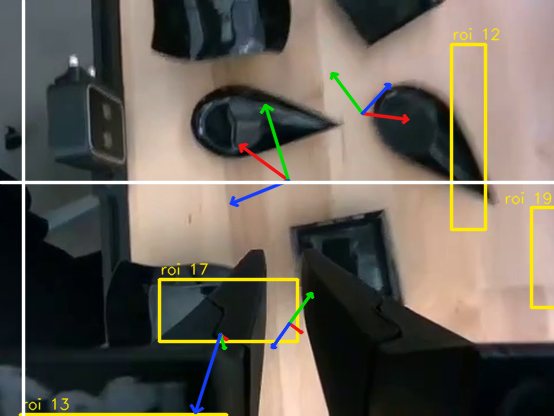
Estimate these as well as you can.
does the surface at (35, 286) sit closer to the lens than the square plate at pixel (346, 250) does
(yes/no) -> No.
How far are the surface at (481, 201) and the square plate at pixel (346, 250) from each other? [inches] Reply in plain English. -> 3.9 inches
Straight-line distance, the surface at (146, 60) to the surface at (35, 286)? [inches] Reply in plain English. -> 16.2 inches
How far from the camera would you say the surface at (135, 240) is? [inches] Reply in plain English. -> Approximately 9.9 inches.
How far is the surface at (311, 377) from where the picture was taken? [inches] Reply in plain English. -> I'd say 9.8 inches.
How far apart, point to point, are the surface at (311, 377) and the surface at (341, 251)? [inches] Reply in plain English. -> Estimated: 3.4 inches.
